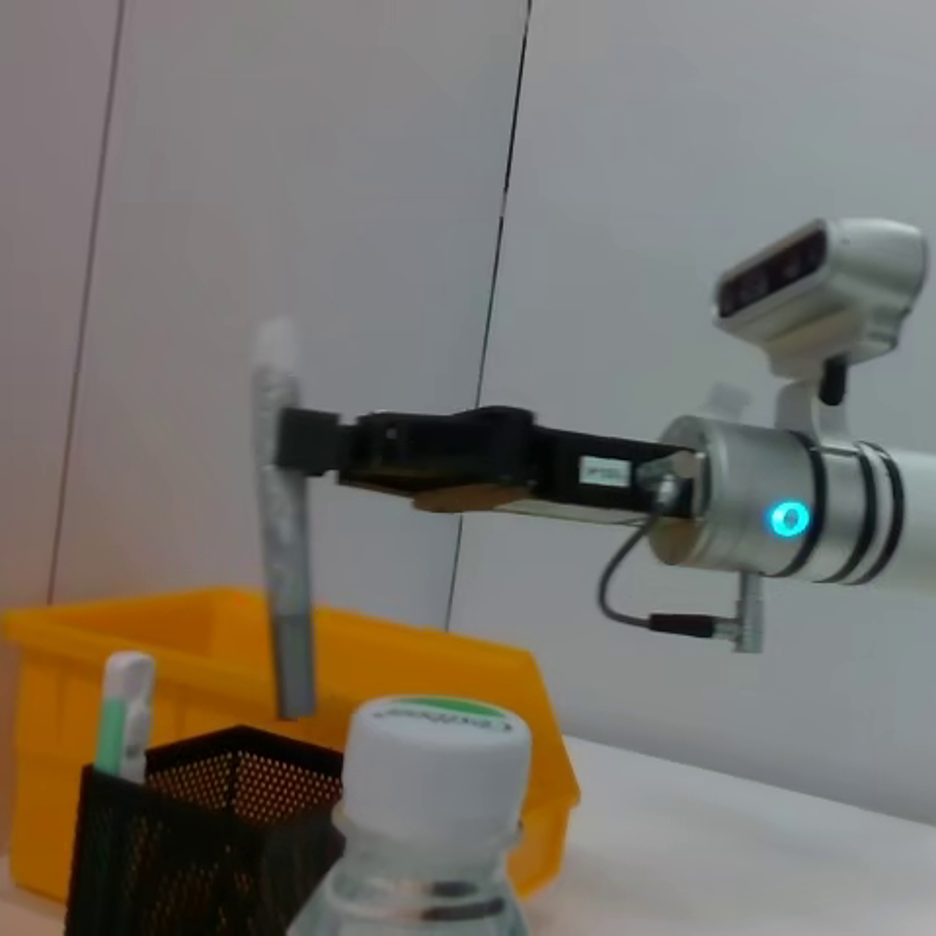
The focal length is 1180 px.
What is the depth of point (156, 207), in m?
0.584
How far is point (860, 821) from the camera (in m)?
0.758
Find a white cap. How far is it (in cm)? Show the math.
Position in the image: (435, 771)
Opposite edges: (344, 769), (529, 769)
Apparent span = 529 − 344 = 185 px
Real span ≈ 3.1 cm
Distance = focal length × real span / apparent span = 1180 × 3.1 / 185 = 19.8 cm
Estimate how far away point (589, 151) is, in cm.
89.9
